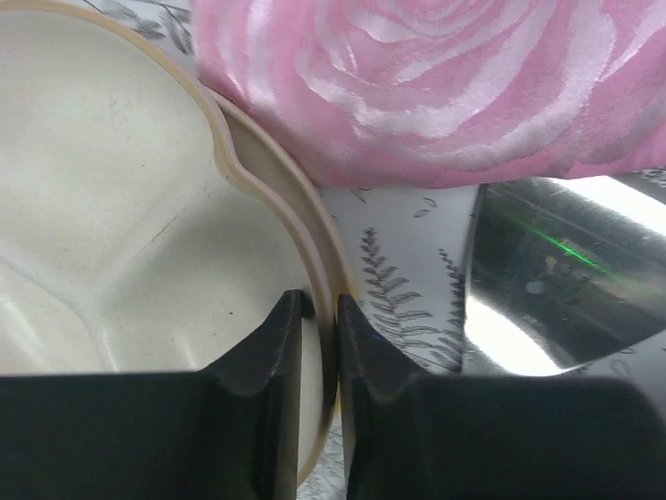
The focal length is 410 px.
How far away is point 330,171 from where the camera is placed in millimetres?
140

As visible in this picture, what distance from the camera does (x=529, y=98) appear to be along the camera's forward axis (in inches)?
4.04

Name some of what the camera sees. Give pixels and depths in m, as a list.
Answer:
- cream divided plate (126, 208): 0.172 m

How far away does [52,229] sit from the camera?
0.617ft

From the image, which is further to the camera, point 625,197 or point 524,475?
point 625,197

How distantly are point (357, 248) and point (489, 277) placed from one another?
51 millimetres

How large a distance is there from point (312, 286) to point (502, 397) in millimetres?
101

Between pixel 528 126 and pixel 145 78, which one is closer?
pixel 528 126

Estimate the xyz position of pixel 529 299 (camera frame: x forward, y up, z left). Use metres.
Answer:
(0.145, -0.016, -0.073)

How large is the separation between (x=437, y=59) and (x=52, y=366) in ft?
0.74

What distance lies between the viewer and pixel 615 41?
9.3 cm

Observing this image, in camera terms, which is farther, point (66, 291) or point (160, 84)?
point (66, 291)

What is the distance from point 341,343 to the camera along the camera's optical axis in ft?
0.34

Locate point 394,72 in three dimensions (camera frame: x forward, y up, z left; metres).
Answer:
(0.118, 0.052, -0.020)

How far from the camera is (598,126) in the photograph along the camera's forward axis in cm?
10.0

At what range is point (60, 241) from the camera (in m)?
0.19

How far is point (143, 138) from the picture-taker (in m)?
0.15

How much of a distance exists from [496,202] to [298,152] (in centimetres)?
7.0
